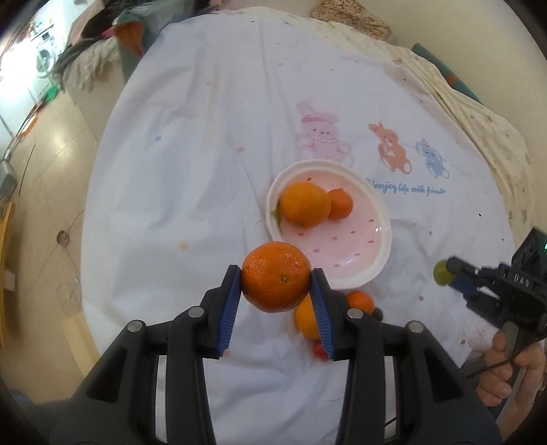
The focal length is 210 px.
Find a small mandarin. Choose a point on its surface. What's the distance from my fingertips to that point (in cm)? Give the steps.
Where the fingertips would meet: pixel (274, 274), depth ≈ 13.1 cm
Small mandarin: pixel (339, 204), depth ≈ 28.9 cm
Forward = object depth − fingertip depth = 28.9 − 13.1 = 15.8 cm
Right of the fingertips ≈ 9.2 cm
Down from the fingertips ≈ -5.6 cm
Straight-line distance = √(forward² + right² + down²) = √(15.8² + 9.2² + (-5.6)²) = 19.1 cm
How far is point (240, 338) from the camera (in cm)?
19.9
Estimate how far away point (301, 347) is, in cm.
21.7
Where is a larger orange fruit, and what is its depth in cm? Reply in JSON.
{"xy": [305, 204], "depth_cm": 24.9}
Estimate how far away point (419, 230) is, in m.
0.329
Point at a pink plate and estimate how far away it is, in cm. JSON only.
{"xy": [359, 253], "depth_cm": 29.4}
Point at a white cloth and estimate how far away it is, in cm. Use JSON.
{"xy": [191, 177], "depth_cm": 25.7}
